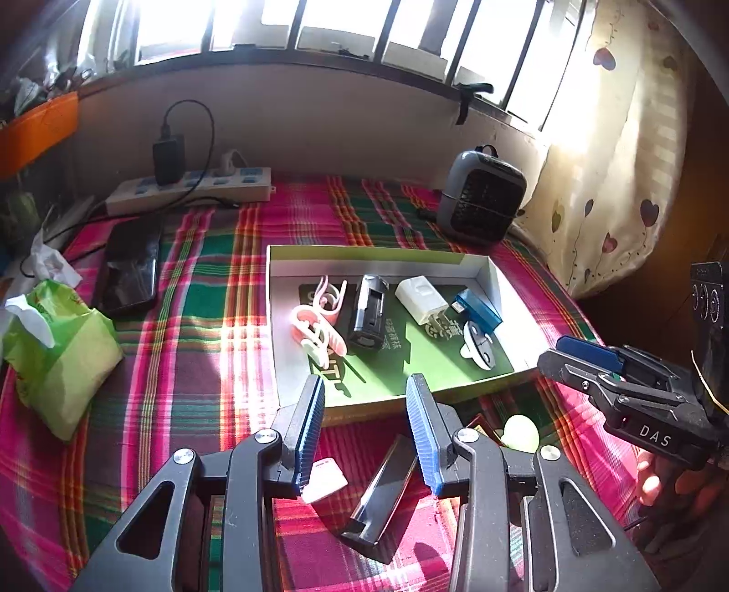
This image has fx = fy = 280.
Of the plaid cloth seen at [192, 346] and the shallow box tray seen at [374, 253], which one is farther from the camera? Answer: The shallow box tray is the more distant one.
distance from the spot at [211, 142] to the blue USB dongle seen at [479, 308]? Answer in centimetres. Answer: It's about 44.7 cm.
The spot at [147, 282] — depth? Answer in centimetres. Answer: The spot at [147, 282] sits about 19.7 cm away.
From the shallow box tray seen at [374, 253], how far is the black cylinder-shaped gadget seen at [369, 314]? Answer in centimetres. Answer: Roughly 7.2 cm in a straight line.
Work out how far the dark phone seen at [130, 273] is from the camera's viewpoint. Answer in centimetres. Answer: Its depth is about 19.7 cm.
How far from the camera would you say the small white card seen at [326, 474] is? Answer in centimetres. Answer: About 12.7 cm.
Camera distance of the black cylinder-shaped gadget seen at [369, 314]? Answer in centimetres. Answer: 21.4 cm.
